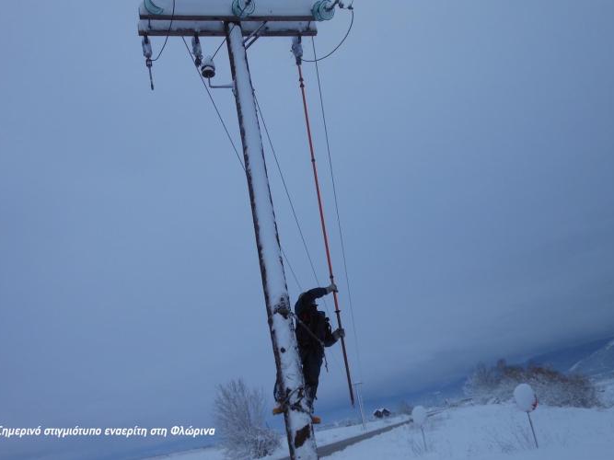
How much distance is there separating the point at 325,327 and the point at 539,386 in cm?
3652

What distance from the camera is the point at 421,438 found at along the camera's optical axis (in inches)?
1075

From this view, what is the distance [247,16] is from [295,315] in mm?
3264

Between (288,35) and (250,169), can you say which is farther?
(288,35)

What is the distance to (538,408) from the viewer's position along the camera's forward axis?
108 ft

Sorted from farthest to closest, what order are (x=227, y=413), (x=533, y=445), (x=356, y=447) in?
(x=227, y=413)
(x=356, y=447)
(x=533, y=445)

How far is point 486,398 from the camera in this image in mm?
54252

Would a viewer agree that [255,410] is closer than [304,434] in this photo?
No

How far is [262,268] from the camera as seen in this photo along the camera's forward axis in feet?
14.9

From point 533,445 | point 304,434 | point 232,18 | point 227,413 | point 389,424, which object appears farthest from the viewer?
point 389,424

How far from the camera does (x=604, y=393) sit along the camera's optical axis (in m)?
41.0

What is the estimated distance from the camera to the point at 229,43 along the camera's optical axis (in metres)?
5.28

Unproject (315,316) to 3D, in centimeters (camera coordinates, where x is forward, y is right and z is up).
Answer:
(483, 8, -85)

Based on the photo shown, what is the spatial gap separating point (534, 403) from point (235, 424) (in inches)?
975

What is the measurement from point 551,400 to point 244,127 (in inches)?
1442

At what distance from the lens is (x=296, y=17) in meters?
5.68

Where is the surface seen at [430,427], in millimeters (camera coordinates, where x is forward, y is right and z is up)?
(33662, 8359, -13402)

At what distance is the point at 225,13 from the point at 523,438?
19061mm

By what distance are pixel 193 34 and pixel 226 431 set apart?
34.0 meters

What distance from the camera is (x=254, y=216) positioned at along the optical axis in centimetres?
469

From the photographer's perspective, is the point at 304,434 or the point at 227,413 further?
the point at 227,413

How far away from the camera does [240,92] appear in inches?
200

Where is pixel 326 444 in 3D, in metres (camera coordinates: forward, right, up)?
(34.94, 1.36, -15.20)
